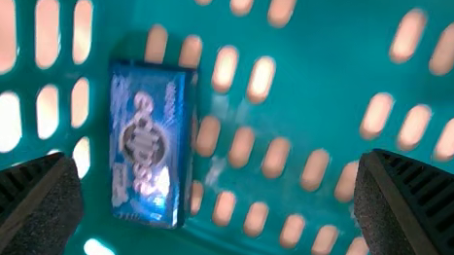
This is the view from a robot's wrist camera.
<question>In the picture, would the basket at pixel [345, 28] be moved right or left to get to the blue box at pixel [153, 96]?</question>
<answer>left</answer>
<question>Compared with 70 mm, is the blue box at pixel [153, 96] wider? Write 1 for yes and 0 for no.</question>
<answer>0</answer>
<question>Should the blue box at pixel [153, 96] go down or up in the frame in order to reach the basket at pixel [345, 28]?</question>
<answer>up</answer>
